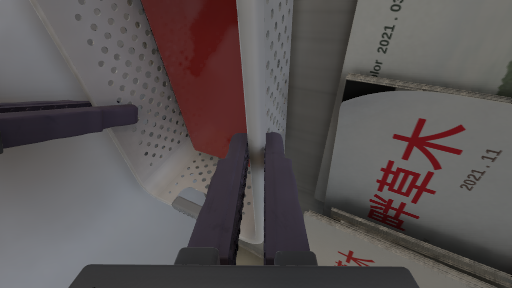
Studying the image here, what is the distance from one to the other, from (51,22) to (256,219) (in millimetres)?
201

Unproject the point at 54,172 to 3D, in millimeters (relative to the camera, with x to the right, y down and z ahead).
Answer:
(-199, 28, 238)

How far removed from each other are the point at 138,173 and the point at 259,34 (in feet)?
0.736

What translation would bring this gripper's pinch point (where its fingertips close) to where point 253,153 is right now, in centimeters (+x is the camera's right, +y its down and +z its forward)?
(-0.2, 0.6, -2.1)

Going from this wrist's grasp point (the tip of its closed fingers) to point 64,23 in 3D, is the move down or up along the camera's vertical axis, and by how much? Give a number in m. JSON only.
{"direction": "up", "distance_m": 0.082}

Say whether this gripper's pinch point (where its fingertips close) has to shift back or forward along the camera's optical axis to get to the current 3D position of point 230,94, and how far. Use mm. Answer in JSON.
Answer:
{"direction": "forward", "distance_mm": 48}

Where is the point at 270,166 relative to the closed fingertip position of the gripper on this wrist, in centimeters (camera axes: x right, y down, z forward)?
(0.7, 1.2, -4.5)

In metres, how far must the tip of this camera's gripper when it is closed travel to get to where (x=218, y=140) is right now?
0.109

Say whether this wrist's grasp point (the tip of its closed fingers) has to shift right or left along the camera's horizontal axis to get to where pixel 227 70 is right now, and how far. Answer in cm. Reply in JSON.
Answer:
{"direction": "left", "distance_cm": 2.4}

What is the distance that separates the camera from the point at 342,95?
0.573 feet

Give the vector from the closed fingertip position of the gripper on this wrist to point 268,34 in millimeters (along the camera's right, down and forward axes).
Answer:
(6, -60, -35)

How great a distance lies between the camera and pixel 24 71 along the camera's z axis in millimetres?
200

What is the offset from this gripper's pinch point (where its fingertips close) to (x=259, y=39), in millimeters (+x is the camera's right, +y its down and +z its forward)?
(1, -44, -66)

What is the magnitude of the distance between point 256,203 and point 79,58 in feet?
0.562

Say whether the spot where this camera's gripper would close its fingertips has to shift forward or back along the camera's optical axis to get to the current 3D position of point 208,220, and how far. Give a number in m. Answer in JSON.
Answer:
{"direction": "back", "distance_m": 0.080}

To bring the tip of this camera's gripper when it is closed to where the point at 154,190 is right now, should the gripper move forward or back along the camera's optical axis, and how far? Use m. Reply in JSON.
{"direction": "forward", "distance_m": 0.116}

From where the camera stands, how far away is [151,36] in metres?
0.224

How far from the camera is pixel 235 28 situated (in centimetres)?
17.3

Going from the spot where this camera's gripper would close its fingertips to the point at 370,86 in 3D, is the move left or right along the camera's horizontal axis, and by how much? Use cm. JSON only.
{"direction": "right", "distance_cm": 7.0}

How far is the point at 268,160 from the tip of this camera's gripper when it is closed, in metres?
0.041
